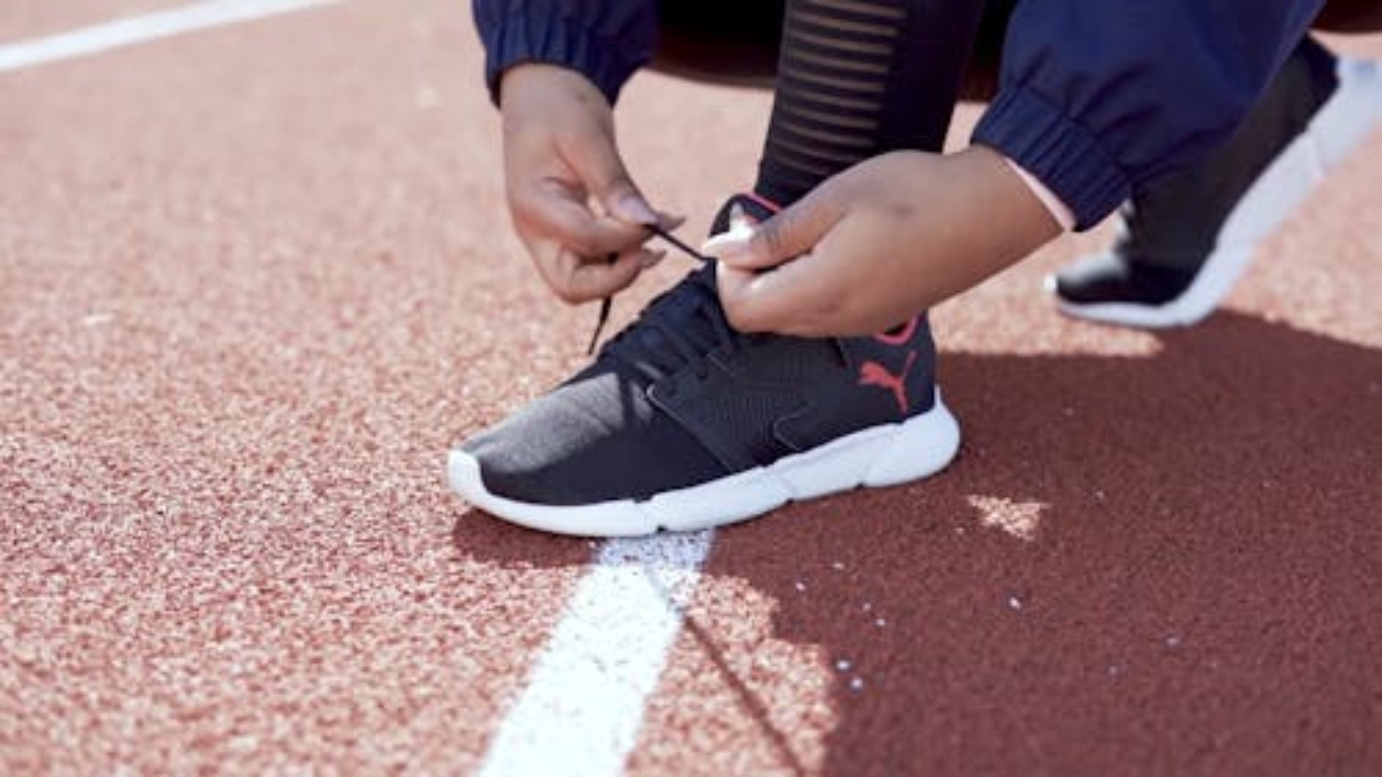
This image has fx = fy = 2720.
(1) What is the distance between the camera and the spot at pixel (95,300)?
Solution: 1.82 metres
(2) Need depth of the white rubber sole at pixel (742,488) from the camera.
Solution: 1.45 metres
(3) Estimate how far from the lens the elastic cuff at pixel (1054,153) is.
Solution: 1.32 metres
